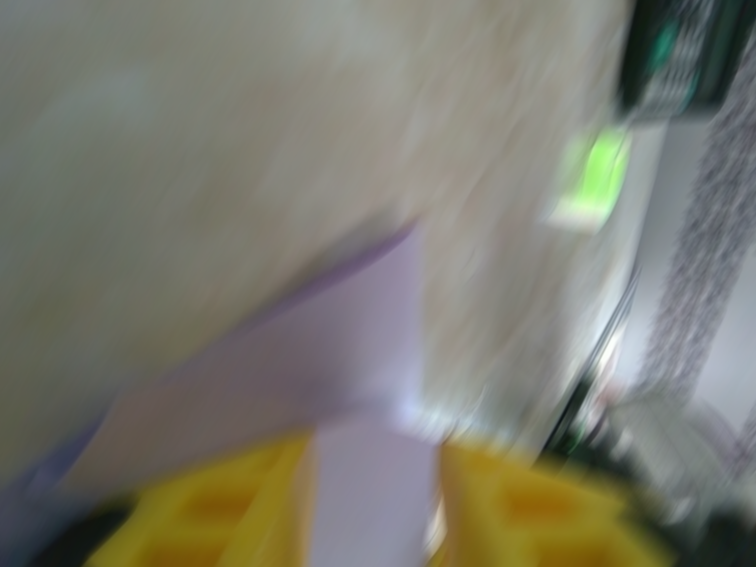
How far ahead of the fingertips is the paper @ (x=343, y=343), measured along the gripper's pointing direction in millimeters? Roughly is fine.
Approximately 18 mm
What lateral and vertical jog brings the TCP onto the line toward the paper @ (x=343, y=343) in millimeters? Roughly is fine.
7 mm left / 16 mm up
